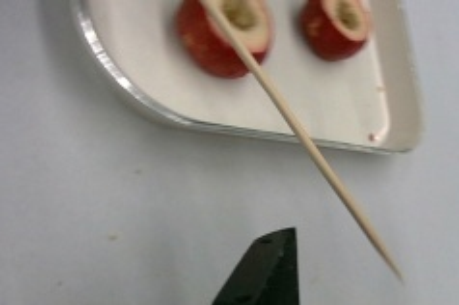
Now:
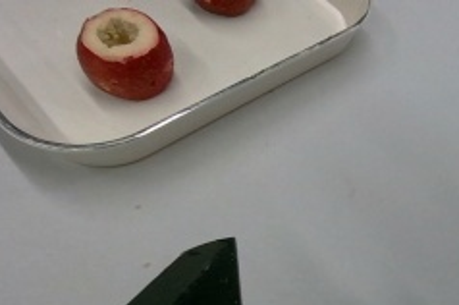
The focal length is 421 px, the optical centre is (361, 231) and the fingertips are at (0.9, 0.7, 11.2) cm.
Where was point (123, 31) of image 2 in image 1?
[237, 9]
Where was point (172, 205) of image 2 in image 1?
[168, 192]
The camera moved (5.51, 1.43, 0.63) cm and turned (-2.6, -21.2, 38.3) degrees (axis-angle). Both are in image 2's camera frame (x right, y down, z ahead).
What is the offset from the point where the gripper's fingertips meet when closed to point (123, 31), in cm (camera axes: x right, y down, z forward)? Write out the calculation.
In image 1: (237, 9)
Lens distortion: small
With the camera's turn undone = (237, 9) rotated by (2.6, 21.2, -38.3) degrees = (277, 76)
Shift in x = 277 - 123 = 154 px
Pixels from centre = 277 - 361 = -84 px
Depth = (focal length * move right - pixels from centre * move ahead) / shift = (421 * 5.51 - (-84) * 0.63) / 154 = (2319.71 - (-52.92)) / 154 = 2372.63 / 154 = 15.4 cm
Right of the camera = (x - centre x) * depth / focal length = (123 - 361) * 15.4 / 421 = -8.7 cm
Down from the camera = (y - centre y) * depth / focal length = (31 - 231) * 15.4 / 421 = -7.3 cm
From the fingertips = (right, down, depth) - fingertips = (-8.7, -7.3, 15.4) - (0.9, 0.7, 11.2) = (-9.6, -8.0, 4.2) cm
If I closed now, would that point be between the fingertips? no
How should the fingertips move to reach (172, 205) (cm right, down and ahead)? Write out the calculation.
In image 1: (168, 192)
Lens distortion: small
With the camera's turn undone = (168, 192) rotated by (2.6, 21.2, -38.3) degrees = (335, 247)
Shift in x = 335 - 172 = 163 px
Pixels from centre = 335 - 361 = -26 px
Depth = (focal length * move right - pixels from centre * move ahead) / shift = (421 * 5.51 - (-26) * 0.63) / 163 = (2319.71 - (-16.38)) / 163 = 2336.09 / 163 = 14.3 cm
Right of the camera = (x - centre x) * depth / focal length = (172 - 361) * 14.3 / 421 = -6.4 cm
Down from the camera = (y - centre y) * depth / focal length = (205 - 231) * 14.3 / 421 = -0.9 cm
From the fingertips = (right, down, depth) - fingertips = (-6.4, -0.9, 14.3) - (0.9, 0.7, 11.2) = (-7.3, -1.6, 3.1) cm
If I closed now, would that point be between the fingertips? no
